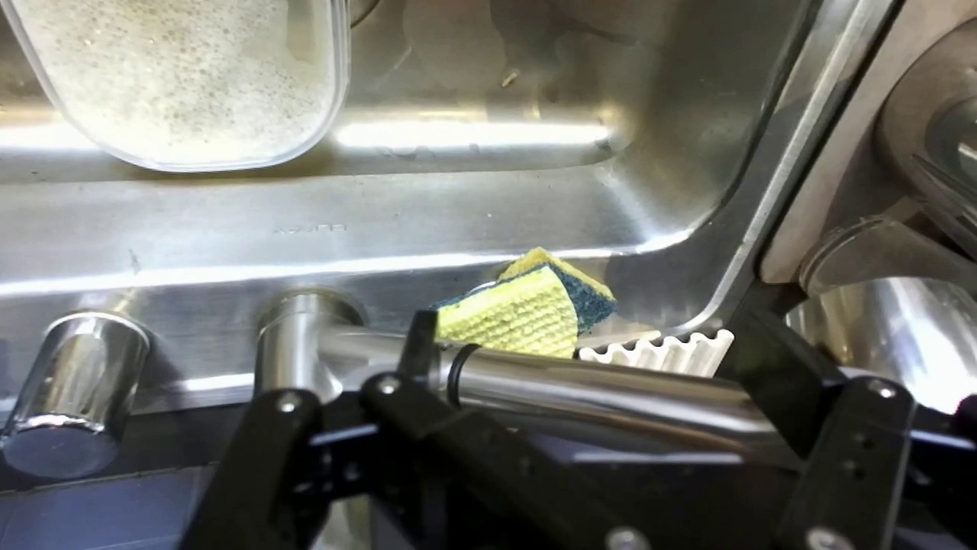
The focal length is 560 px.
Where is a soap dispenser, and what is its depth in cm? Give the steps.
Location: (80, 390)
Endpoints: (42, 478), (112, 314)
Size in pixels = sqrt((112 - 42)^2 + (478 - 314)^2) = 178 px
Real size: about 7.8 cm
Distance from the camera = focal length * real size / size in pixels = 560 * 7.8 / 178 = 24.5 cm
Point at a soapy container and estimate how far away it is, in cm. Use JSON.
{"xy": [191, 77], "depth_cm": 29.6}
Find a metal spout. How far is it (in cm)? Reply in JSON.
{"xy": [610, 386], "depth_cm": 16.8}
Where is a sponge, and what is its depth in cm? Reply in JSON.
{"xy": [512, 314], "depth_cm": 28.0}
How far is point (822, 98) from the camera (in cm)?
28.6
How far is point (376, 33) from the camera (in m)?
0.352
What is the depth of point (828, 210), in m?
0.335
